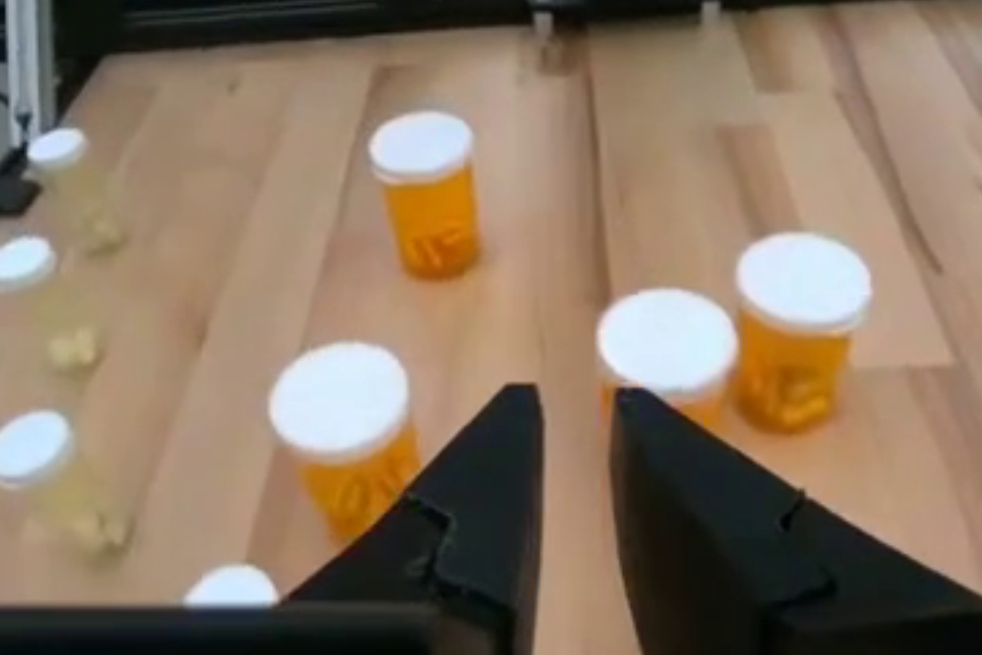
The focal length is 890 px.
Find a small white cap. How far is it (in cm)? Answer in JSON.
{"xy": [339, 394], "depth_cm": 28.2}
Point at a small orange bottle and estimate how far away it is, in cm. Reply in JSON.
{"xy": [800, 271], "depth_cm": 30.5}
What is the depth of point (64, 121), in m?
0.549
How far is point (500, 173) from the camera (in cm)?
47.2
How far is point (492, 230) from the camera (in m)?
0.436
